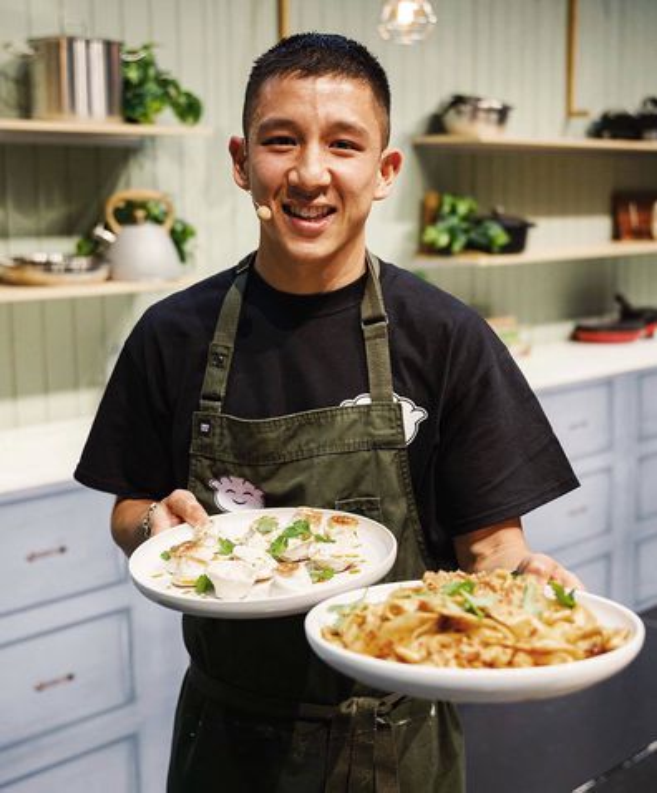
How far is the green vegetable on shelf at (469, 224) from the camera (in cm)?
415.2
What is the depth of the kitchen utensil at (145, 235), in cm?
317.4
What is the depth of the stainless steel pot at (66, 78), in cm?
300.2
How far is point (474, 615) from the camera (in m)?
1.167
